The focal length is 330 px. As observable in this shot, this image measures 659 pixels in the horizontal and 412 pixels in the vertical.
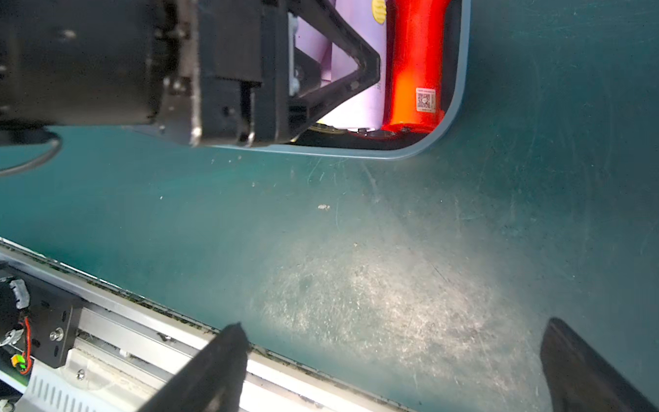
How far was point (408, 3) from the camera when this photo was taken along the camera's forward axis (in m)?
0.21

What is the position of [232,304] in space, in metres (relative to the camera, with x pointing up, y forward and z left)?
(-0.083, 0.344, 0.088)

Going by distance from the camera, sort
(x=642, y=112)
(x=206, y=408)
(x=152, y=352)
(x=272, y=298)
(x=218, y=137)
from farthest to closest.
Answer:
1. (x=152, y=352)
2. (x=272, y=298)
3. (x=642, y=112)
4. (x=218, y=137)
5. (x=206, y=408)

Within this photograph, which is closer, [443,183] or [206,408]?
[206,408]

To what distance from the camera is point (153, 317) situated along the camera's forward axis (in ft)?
1.25

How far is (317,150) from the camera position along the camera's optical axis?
23.0 cm

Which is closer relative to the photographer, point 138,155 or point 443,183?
point 443,183

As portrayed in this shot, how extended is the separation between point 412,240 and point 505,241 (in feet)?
0.24

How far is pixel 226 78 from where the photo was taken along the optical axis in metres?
0.12

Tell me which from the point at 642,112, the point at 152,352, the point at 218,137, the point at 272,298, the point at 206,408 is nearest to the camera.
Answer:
the point at 206,408

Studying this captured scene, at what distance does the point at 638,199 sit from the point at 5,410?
2.181 ft

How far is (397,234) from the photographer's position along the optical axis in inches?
10.80

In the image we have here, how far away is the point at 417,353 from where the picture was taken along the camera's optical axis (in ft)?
0.88

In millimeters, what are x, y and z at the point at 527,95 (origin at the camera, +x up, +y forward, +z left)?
(80, 228, -154)

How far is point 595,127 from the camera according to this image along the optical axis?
0.685 ft

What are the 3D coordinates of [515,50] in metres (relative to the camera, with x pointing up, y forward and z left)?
(0.116, 0.231, -0.148)

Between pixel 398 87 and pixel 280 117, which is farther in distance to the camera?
pixel 398 87

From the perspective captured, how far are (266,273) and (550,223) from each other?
0.806 ft

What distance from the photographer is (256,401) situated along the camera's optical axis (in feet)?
1.08

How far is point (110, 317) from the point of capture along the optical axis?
0.41 m

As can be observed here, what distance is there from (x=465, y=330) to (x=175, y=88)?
24.1cm

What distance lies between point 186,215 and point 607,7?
1.362 feet

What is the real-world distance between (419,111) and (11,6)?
185 mm
